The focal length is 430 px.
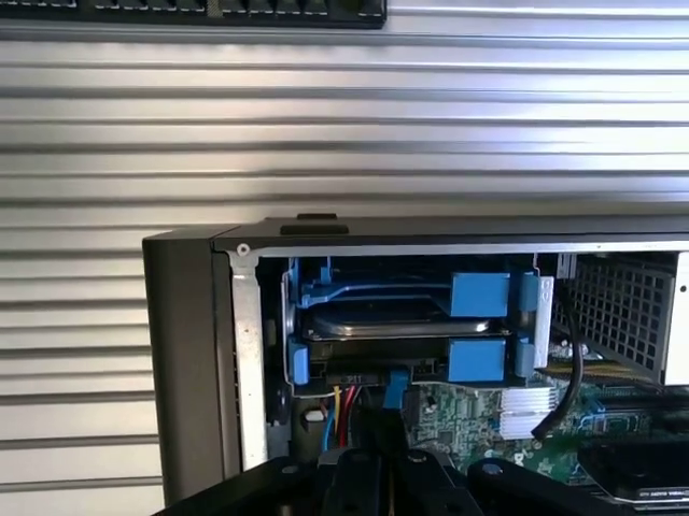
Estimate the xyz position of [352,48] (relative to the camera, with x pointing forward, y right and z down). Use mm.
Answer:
(326, 7, -166)

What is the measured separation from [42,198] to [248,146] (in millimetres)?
166

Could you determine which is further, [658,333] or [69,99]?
[69,99]

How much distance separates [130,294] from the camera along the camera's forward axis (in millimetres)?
344

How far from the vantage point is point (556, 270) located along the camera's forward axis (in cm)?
21.0

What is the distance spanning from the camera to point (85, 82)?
0.317 metres

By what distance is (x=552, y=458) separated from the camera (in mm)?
363

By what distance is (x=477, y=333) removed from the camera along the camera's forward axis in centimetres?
20.1

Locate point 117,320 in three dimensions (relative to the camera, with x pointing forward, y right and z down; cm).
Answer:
(34.7, -18.6, 4.8)

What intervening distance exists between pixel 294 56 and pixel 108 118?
0.496ft

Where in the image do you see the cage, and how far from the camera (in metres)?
(479, 296), 0.193 metres

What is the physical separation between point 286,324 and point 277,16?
0.232 m

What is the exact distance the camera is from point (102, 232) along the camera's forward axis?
33.6cm

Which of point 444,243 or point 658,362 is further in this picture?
point 658,362

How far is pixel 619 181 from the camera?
354mm

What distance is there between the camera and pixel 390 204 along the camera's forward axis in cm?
34.6

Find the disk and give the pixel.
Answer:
(393, 315)

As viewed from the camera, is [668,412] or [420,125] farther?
[668,412]

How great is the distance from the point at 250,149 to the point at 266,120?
26 mm
